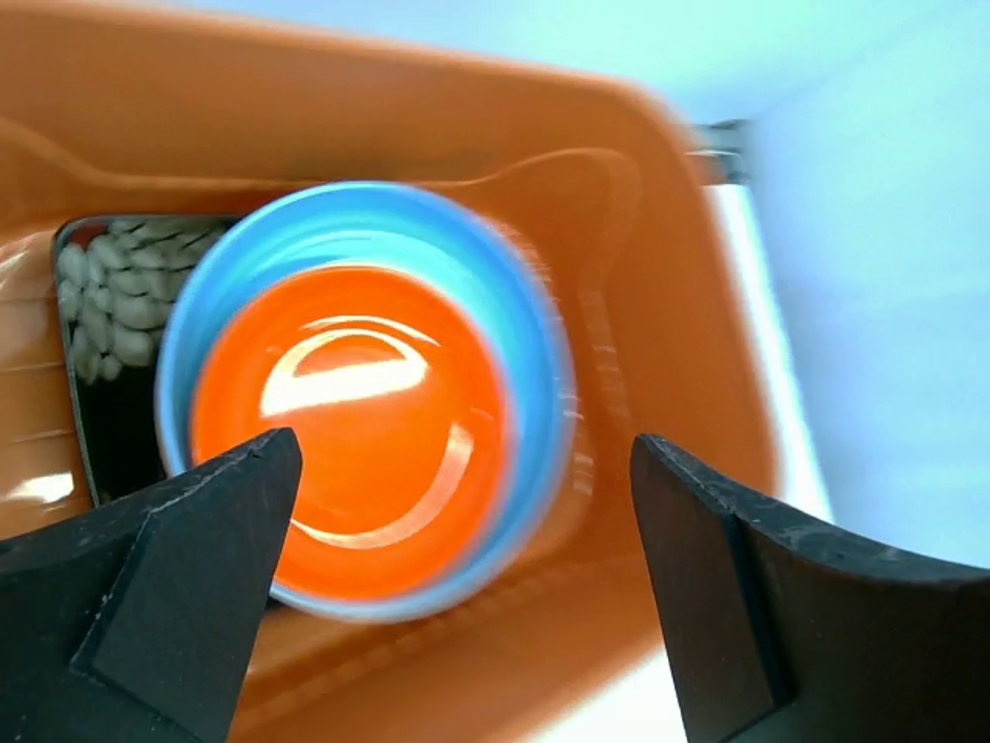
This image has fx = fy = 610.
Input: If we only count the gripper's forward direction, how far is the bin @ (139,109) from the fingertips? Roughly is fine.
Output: 0.14 meters
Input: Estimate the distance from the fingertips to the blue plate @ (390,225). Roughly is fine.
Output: 0.18 meters
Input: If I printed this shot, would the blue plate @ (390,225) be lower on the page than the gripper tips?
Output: no
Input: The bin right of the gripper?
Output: no
